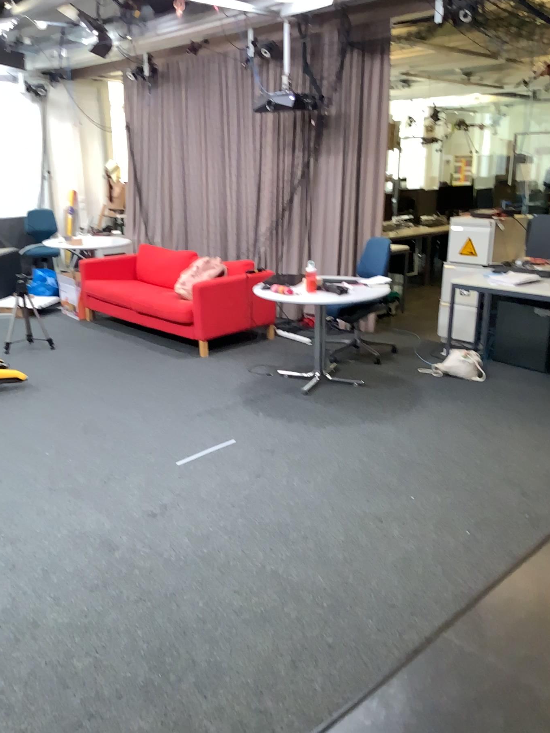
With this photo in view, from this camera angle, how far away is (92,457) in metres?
3.69

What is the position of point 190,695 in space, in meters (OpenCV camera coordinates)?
(-0.26, 1.03, 2.02)

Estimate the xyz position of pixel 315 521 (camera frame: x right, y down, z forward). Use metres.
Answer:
(0.19, 0.72, 3.01)

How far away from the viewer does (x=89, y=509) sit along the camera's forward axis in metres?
3.12

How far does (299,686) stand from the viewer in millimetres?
2053

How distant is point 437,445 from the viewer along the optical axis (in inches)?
151

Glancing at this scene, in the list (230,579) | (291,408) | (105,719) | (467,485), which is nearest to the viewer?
(105,719)

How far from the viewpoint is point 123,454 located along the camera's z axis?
372 centimetres

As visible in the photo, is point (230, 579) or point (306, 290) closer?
point (230, 579)

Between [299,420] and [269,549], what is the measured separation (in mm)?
1473

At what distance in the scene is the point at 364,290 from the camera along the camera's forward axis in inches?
184

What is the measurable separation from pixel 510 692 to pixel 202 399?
293cm

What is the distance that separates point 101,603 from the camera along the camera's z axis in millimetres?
2446

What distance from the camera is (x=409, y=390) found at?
476 centimetres

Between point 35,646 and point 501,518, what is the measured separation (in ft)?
6.75

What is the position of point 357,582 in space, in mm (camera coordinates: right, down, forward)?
(329, 857, 2568)

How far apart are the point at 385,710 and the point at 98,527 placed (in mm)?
1545

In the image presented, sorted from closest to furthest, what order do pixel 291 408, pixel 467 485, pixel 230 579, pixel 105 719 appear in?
pixel 105 719, pixel 230 579, pixel 467 485, pixel 291 408

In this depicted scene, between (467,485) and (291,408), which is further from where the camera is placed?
(291,408)

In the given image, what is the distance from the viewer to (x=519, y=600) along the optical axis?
2451 mm

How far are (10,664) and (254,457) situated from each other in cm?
177

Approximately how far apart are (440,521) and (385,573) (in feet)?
1.66
